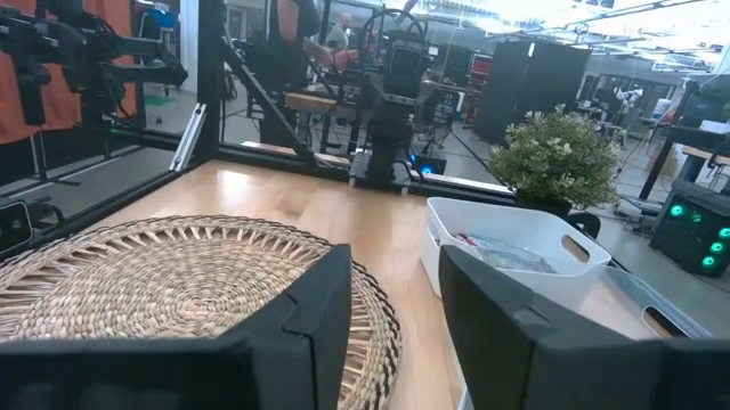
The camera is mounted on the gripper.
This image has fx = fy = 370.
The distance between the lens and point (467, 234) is 20.5 in.
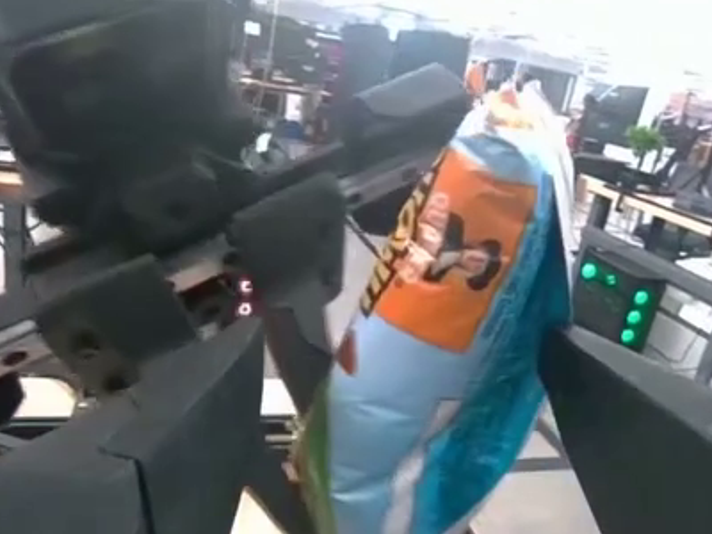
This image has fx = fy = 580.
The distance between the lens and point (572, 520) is 76.3 in.
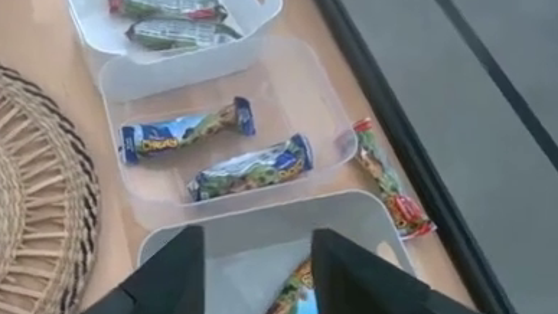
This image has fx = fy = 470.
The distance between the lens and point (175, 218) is 15.8 in.
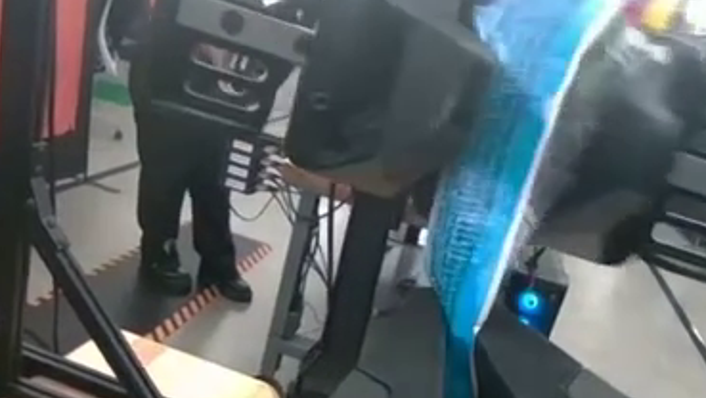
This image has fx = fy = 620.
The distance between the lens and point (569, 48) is 3.9 in.
